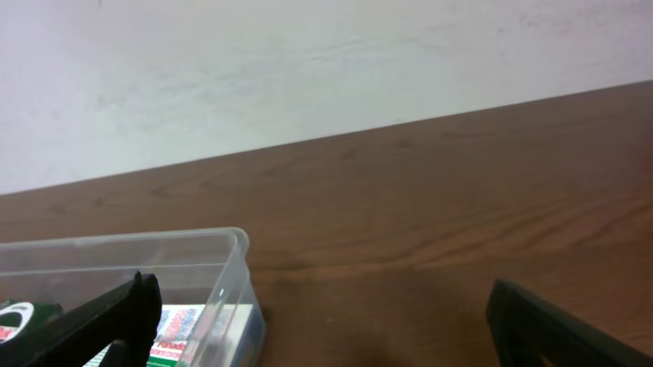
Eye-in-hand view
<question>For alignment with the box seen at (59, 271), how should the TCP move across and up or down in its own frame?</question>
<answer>Shift 24.5 cm to the left and 13.0 cm down.</answer>
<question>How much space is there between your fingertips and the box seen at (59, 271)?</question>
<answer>Estimated at 32.4 cm.</answer>
